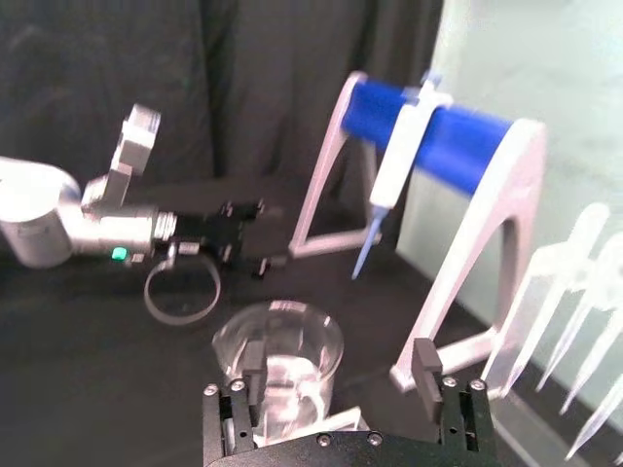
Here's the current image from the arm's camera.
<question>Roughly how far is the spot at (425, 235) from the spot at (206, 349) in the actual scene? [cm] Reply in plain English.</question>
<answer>The spot at (425, 235) and the spot at (206, 349) sit about 70.0 cm from each other.</answer>
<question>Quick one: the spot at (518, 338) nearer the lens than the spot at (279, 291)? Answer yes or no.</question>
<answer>Yes</answer>
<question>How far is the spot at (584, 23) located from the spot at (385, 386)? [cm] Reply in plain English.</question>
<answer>Straight-line distance, the spot at (584, 23) to the spot at (385, 386): 63.3 cm.</answer>
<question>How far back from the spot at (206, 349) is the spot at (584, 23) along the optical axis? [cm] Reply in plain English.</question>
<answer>Relative to the camera, the spot at (584, 23) is deeper than the spot at (206, 349) by 16.6 cm.</answer>
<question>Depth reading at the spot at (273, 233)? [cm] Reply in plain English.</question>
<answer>The depth of the spot at (273, 233) is 67.6 cm.</answer>
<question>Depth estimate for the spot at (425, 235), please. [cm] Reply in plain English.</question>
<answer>The camera is separated from the spot at (425, 235) by 98.2 cm.</answer>
